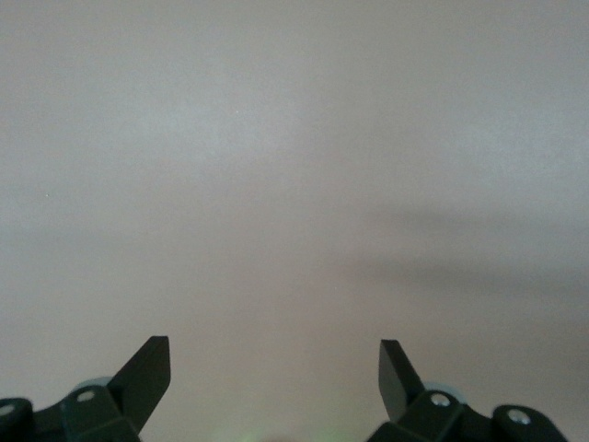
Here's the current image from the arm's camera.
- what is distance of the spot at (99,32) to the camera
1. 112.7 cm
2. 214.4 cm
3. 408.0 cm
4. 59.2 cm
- 4
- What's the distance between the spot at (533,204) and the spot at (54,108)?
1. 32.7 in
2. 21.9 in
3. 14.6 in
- 1
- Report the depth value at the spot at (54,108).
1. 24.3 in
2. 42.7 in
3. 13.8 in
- 1
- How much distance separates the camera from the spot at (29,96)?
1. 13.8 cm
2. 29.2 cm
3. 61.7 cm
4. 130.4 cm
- 3
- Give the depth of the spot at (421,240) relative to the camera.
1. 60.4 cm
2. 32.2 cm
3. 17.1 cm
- 1
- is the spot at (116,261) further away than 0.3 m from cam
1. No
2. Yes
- 2
